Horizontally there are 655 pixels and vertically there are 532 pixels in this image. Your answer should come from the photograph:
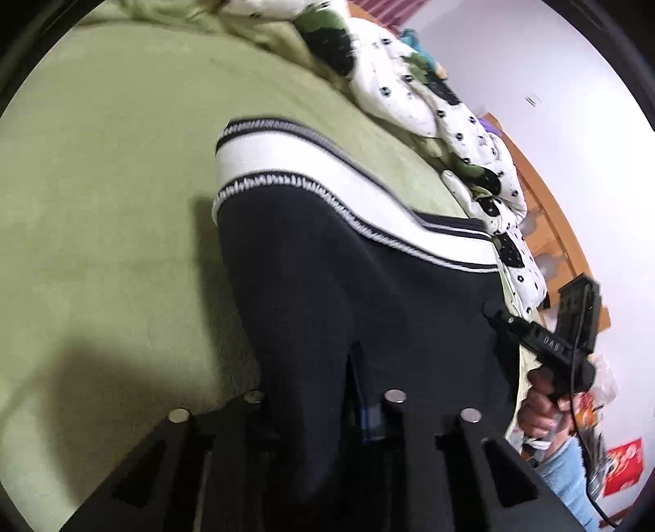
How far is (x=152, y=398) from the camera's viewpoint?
8.3 centimetres

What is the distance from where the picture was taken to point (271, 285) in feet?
0.313

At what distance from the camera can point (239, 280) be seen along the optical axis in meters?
0.100

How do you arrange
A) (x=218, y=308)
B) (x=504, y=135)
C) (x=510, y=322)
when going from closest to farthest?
(x=218, y=308) → (x=510, y=322) → (x=504, y=135)

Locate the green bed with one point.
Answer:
(102, 205)

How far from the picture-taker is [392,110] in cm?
46.8

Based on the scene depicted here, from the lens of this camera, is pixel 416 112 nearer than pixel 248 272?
No

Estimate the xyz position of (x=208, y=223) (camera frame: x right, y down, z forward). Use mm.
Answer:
(-69, -37, 138)

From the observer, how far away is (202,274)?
12.3cm

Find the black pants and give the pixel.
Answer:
(369, 295)

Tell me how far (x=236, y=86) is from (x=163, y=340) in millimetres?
301

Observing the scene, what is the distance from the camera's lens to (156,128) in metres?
0.138

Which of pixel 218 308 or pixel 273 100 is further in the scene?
pixel 273 100

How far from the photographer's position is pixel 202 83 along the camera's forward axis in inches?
7.62

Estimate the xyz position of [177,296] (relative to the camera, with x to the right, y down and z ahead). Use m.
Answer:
(-0.072, 0.006, 0.110)

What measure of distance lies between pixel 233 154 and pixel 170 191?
60mm

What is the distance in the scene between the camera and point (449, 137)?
54.6 cm

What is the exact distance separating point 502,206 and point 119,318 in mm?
907

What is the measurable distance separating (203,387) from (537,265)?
1.375m
